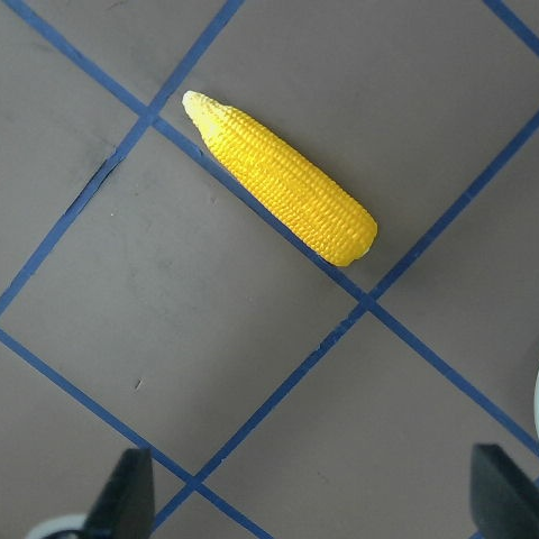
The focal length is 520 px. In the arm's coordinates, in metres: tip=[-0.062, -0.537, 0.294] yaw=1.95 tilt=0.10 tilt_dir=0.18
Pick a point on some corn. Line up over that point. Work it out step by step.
Corn: at (304, 199)
Going straight down, the gripper lands at: (288, 269)
Offset right in the image ≈ 0.012 m
Offset up in the image ≈ 0.063 m
Image right, in the arm's axes = (cos(yaw), sin(yaw)) = (cos(1.95), sin(1.95)) = (-0.370, 0.929)
Image up, in the arm's axes = (-sin(yaw), cos(yaw)) = (-0.929, -0.370)
Move = offset right × image right + offset up × image up = 0.012 × (-0.370, 0.929) + 0.063 × (-0.929, -0.370) = (-0.063, -0.012) m
Target = tip + move = (-0.062, -0.537) + (-0.063, -0.012) = (-0.125, -0.549) m
Length of the move = √((-0.063)² + (-0.012)²) = 0.064 m
Lined up to begin with (within 0.02 m)? 0.064 ≥ 0.02, so no
